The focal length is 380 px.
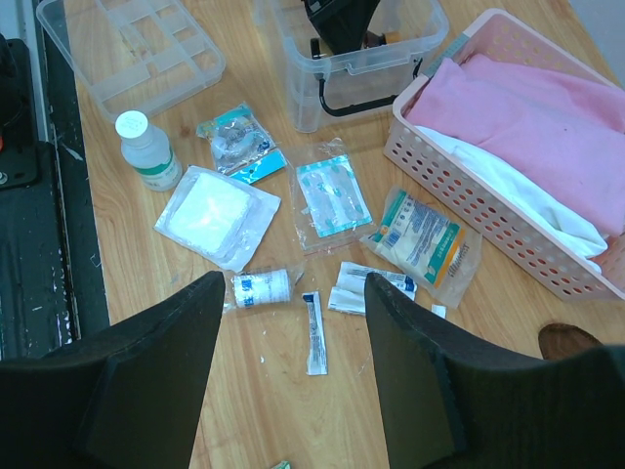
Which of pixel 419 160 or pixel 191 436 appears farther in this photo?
pixel 419 160

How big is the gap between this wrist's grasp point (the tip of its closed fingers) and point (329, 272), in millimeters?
265

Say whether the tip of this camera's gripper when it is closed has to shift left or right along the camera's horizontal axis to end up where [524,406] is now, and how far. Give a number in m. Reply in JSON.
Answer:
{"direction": "right", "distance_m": 0.033}

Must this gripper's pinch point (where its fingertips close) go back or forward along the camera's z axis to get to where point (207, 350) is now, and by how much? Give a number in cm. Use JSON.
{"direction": "back", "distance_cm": 2.2}

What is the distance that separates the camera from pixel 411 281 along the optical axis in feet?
1.336

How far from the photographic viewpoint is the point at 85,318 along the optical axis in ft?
1.295

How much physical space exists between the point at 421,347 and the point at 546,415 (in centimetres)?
3.7

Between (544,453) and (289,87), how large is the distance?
41.6 centimetres

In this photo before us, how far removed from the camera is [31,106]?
0.442 metres

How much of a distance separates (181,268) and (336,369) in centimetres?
19.2

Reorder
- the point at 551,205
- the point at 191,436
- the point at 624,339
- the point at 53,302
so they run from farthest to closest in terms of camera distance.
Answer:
the point at 624,339 → the point at 53,302 → the point at 551,205 → the point at 191,436

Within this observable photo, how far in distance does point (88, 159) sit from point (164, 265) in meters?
0.157

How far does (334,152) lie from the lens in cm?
45.4

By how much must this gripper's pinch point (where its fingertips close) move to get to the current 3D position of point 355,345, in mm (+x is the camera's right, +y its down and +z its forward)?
(54, 97, 241)

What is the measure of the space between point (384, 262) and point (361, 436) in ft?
0.576

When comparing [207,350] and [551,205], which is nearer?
[207,350]

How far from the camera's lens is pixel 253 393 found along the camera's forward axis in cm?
36.9

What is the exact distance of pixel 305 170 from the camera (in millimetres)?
444

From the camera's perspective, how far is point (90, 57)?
0.472 meters

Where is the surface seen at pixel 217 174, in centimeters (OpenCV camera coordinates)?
(-10.3, -6.4, 42.2)

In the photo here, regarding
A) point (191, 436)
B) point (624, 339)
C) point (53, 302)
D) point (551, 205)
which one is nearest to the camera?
point (191, 436)

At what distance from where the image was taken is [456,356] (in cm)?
7.1

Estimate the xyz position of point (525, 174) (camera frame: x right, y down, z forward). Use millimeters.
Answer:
(220, -59, 384)

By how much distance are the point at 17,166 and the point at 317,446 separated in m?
0.434

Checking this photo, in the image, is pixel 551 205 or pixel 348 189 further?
pixel 348 189

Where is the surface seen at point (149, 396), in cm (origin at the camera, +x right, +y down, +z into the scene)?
(-3.5, 3.6, 8.3)

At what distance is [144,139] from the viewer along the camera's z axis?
34.4cm
